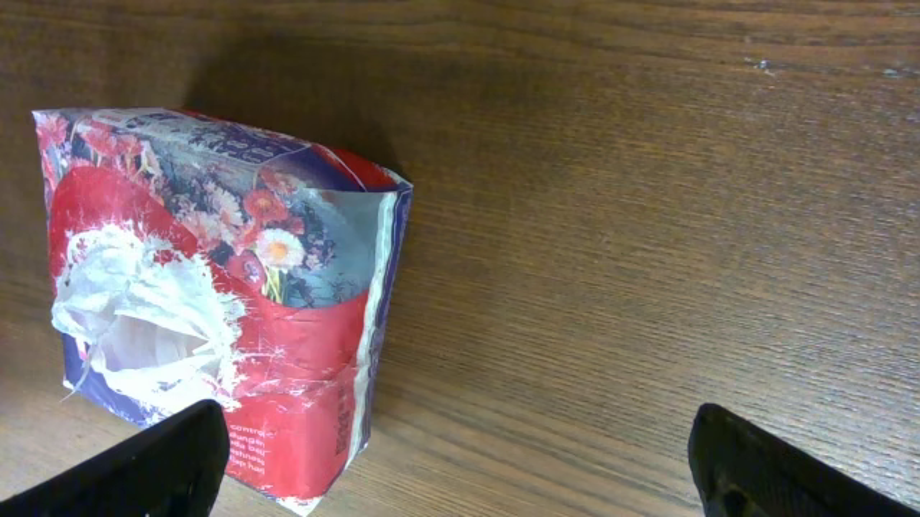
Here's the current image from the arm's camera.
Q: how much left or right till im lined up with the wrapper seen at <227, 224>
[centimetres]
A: left by 6.8 cm
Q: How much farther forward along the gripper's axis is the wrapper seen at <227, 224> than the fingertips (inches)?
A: 2.3 in
